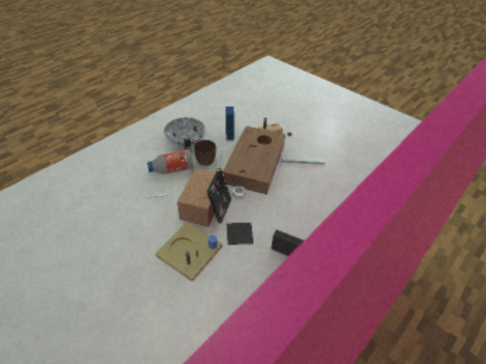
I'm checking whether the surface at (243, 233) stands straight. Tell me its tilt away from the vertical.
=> About 90 degrees
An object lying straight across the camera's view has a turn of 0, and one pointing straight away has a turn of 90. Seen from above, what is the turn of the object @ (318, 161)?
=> About 3 degrees
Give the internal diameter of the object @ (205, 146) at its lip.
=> About 0.060 metres
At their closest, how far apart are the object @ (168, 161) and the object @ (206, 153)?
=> About 0.013 metres
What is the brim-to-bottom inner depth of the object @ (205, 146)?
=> About 0.047 metres
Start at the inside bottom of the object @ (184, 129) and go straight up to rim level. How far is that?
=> About 0.027 metres
